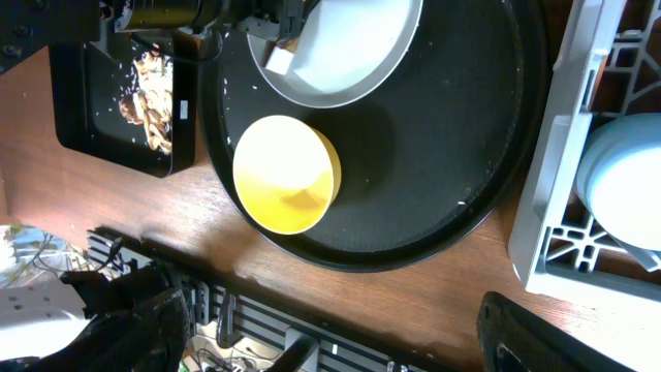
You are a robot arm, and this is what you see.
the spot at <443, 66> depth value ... 0.30 meters
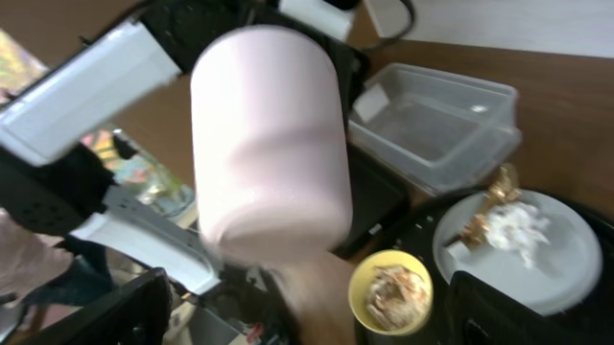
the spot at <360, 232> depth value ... 0.54 meters
